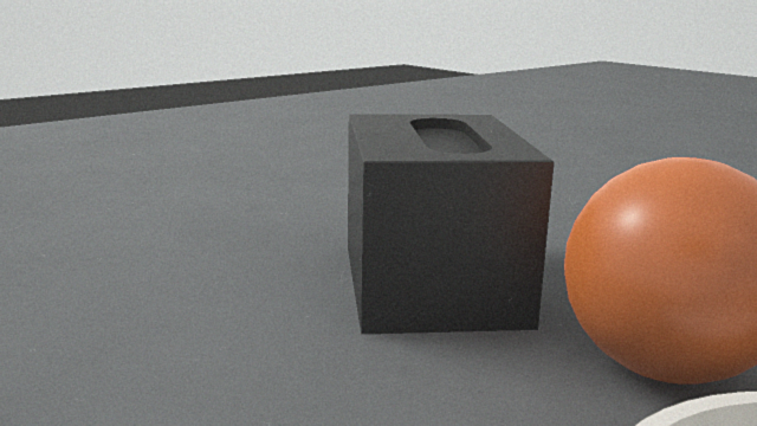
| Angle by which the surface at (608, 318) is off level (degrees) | 76° |
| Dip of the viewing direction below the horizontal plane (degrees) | 18° |
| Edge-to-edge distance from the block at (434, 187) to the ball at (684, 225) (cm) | 1 centimeter |
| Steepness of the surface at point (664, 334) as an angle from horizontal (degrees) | 77° |
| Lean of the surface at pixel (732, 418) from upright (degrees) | 7° |
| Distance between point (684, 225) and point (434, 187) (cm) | 8 centimeters |
